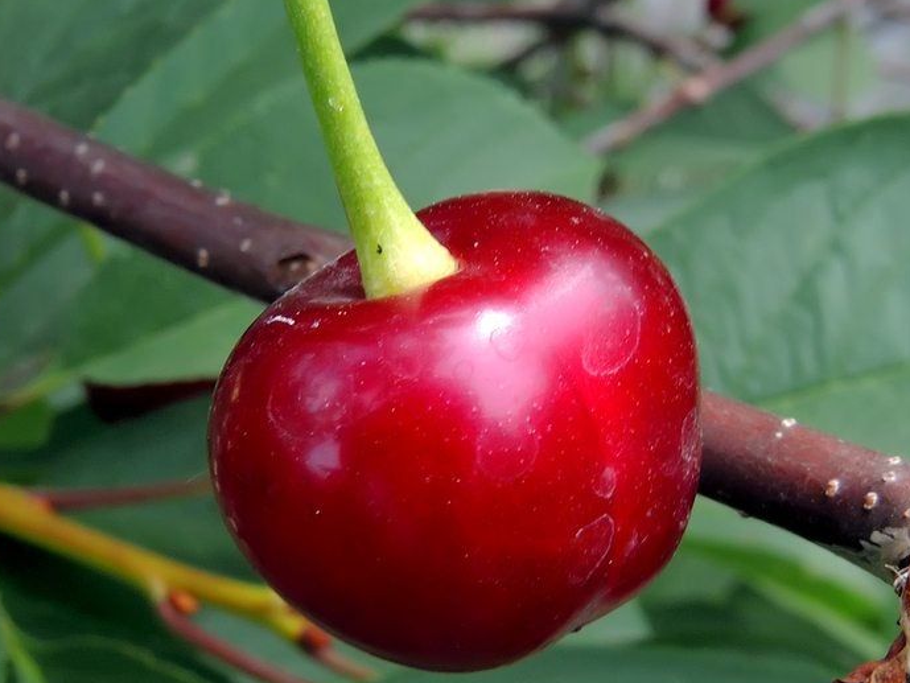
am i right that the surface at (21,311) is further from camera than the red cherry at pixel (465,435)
Yes.

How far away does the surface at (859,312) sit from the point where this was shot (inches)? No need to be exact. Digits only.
5

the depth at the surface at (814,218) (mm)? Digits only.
130

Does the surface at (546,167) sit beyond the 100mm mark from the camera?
Yes.

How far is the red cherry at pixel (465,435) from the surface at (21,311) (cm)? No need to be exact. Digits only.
8

